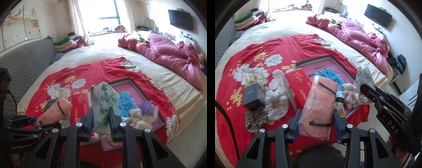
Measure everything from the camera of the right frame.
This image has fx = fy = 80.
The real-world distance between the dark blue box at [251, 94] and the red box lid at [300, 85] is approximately 17 centimeters.
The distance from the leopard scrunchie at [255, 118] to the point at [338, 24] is 118 centimeters.
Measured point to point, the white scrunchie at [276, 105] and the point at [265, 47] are 44 centimeters apart.
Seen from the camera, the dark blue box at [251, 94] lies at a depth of 19 centimeters.
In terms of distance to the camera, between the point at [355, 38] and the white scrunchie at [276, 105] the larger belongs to the point at [355, 38].
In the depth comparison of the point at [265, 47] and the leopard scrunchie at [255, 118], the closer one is the leopard scrunchie at [255, 118].
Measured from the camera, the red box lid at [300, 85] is 22 centimeters away.
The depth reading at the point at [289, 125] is 8 centimeters.
